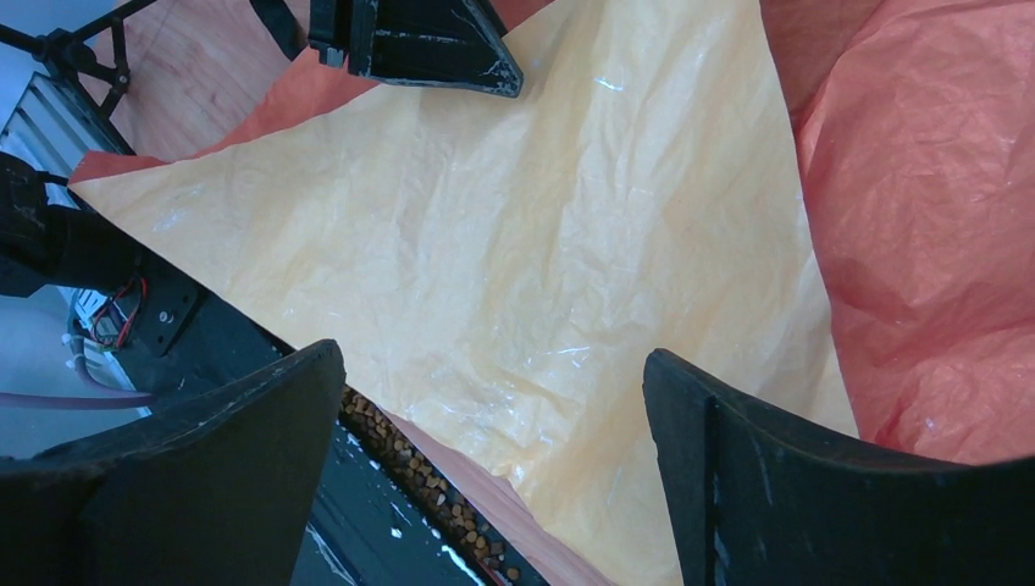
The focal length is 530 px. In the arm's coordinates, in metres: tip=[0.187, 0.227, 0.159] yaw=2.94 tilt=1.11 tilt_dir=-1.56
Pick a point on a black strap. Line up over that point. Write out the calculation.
Black strap: at (282, 27)
Going straight down, the gripper lands at: (607, 370)
Error right in the picture ≈ -0.254 m
Error up in the picture ≈ 0.279 m
Picture right, in the arm's axes = (cos(yaw), sin(yaw)) = (cos(2.94), sin(2.94)) = (-0.980, 0.200)
Picture up, in the arm's axes = (-sin(yaw), cos(yaw)) = (-0.200, -0.980)
Move = error right × picture right + error up × picture up = -0.254 × (-0.980, 0.200) + 0.279 × (-0.200, -0.980) = (0.193, -0.324) m
Goal = tip + move = (0.187, 0.227) + (0.193, -0.324) = (0.380, -0.097) m
Length of the move = √(0.193² + (-0.324)²) = 0.377 m
Lined up already (within 0.02 m)? 0.377 ≥ 0.02, so no
